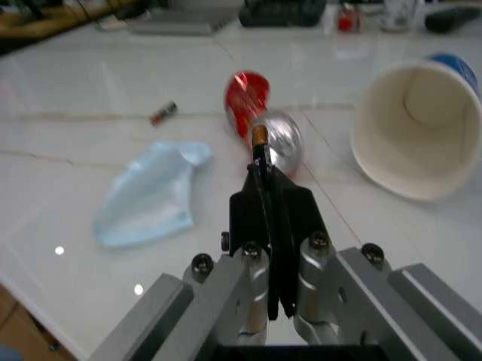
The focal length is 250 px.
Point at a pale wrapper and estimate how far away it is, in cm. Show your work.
Location: (151, 195)
Edges: (114, 182), (190, 205)
Apparent size = √((190 - 114)² + (205 - 182)²) = 79 px
Real size ≈ 8.3 cm
Distance = focal length · real size / apparent size = 250 · 8.3 / 79 = 26.3 cm
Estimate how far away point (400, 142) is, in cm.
23.7
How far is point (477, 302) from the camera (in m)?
0.15
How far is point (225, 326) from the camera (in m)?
0.07
